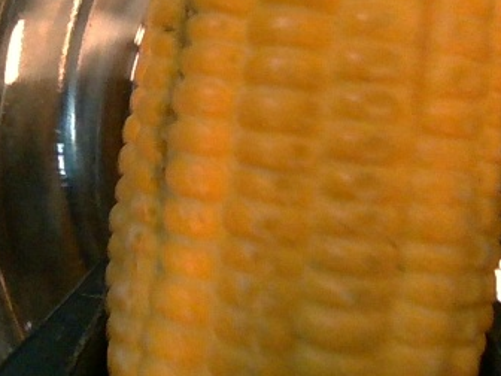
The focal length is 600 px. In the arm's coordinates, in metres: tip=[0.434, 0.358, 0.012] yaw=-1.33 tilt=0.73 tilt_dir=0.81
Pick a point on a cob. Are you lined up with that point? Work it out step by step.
Cob: at (327, 143)
Going straight down, the gripper lands at: (267, 267)
Gap right in the picture ≈ 0.020 m
Gap up in the picture ≈ 0.019 m
Picture right, in the arm's axes = (cos(yaw), sin(yaw)) = (cos(-1.33), sin(-1.33)) = (0.238, -0.971)
Picture up, in the arm's axes = (-sin(yaw), cos(yaw)) = (0.971, 0.238)
Move = gap right * picture right + gap up * picture up = 0.020 * (0.238, -0.971) + 0.019 * (0.971, 0.238) = (0.023, -0.015) m
Target = tip + move = (0.434, 0.358) + (0.023, -0.015) = (0.457, 0.343) m
Length of the move = sqrt(0.023^2 + (-0.015)^2) = 0.027 m
Lined up (within 0.02 m)? 0.027 >= 0.02, so no
